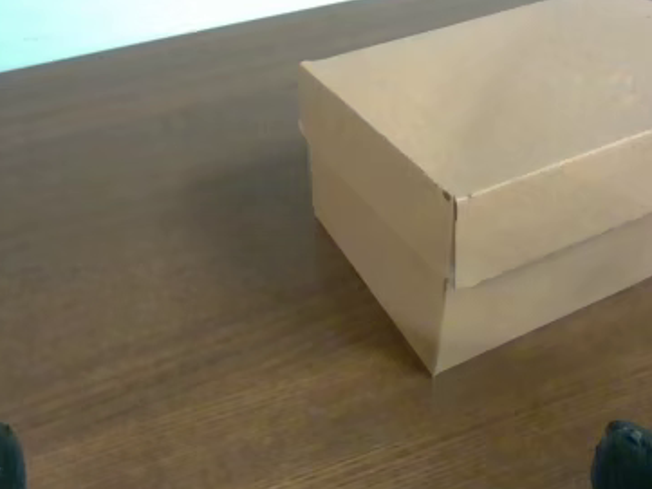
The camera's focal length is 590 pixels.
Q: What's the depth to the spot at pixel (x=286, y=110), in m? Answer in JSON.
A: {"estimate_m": 0.461}
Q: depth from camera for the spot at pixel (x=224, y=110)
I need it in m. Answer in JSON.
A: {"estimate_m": 0.467}
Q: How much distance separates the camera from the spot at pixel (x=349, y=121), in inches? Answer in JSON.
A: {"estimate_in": 10.2}
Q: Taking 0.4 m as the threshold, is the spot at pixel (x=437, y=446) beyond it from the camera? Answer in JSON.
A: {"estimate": false}
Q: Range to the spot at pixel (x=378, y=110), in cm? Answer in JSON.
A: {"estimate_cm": 25.0}
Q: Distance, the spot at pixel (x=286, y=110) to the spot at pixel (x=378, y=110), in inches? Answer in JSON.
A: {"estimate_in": 8.8}
